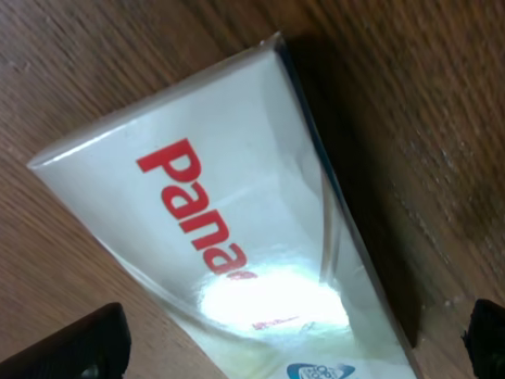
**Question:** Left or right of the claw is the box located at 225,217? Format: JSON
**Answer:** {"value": "left"}

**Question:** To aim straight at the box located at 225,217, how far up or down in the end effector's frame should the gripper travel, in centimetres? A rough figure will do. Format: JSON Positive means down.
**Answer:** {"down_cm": -4}

